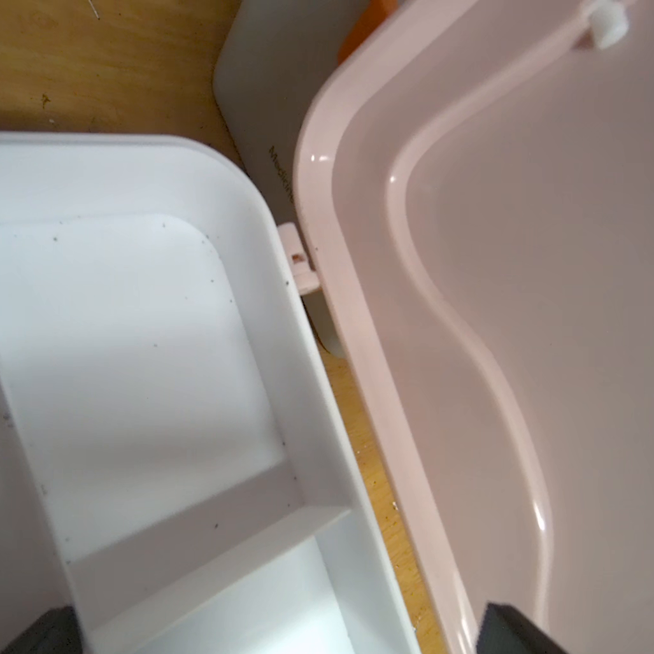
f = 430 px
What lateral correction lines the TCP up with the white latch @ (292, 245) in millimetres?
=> right by 6
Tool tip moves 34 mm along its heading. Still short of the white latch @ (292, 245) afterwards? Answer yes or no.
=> Yes
